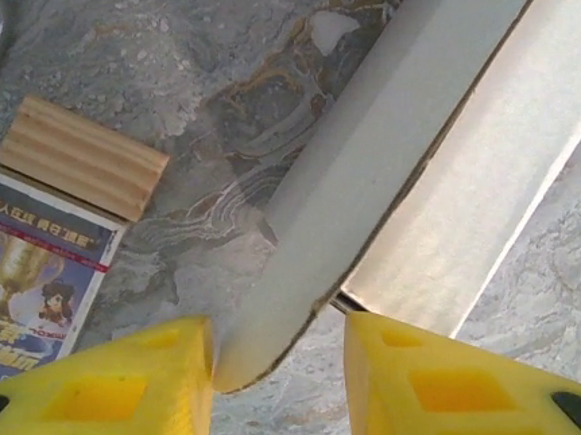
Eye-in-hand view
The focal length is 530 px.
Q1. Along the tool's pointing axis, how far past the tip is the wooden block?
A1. approximately 114 mm

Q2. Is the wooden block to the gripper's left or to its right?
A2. left

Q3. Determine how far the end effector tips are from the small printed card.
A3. approximately 147 mm

